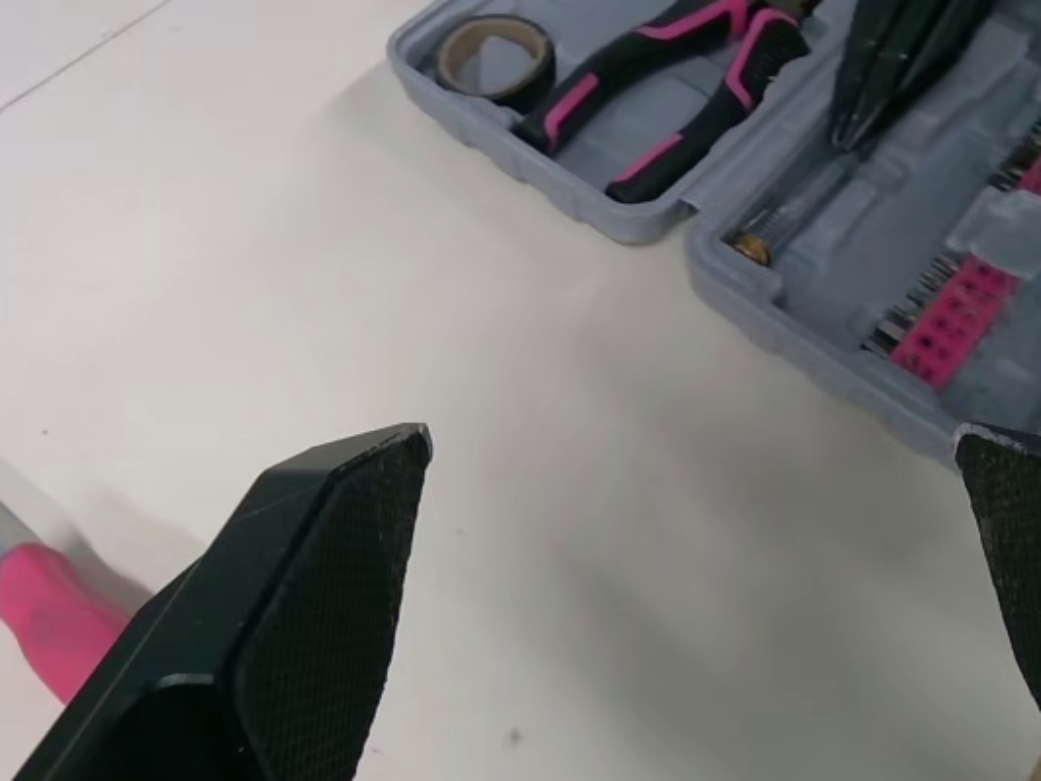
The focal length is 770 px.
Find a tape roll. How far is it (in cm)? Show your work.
Pixel: (460, 44)
Opposite edges: (442, 41), (554, 75)
Span in pixels = √((554 - 442)² + (75 - 41)²) = 117 px
True span ≈ 4.3 cm
Depth = focal length × true span / span in pixels = 770 × 4.3 / 117 = 28.3 cm
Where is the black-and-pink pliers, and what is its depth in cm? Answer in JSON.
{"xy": [756, 10], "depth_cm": 27.8}
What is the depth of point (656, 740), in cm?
18.7
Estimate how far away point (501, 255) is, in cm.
24.6
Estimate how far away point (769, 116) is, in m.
0.251
